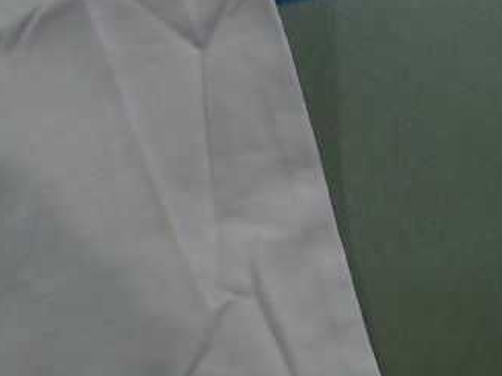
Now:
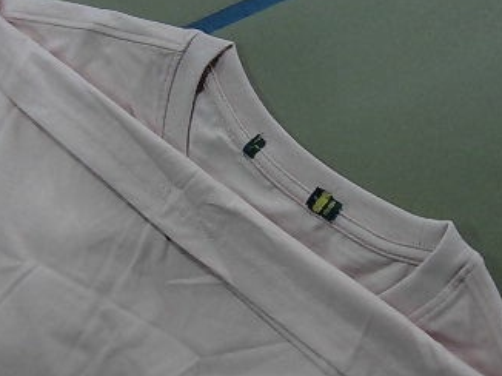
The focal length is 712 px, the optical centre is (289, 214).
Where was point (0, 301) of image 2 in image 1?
out of view
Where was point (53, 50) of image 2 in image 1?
out of view
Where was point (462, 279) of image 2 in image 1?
out of view
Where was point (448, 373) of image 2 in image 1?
out of view
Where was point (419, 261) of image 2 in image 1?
out of view
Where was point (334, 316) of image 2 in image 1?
out of view
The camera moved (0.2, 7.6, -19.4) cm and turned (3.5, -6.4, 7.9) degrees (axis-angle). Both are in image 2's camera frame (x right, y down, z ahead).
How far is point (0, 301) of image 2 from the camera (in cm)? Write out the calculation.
In image 1: out of view, so can't triangulate
Estimated depth ≈ 41.7 cm
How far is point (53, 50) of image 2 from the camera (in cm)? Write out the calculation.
In image 1: out of view, so can't triangulate
Estimated depth ≈ 42.3 cm
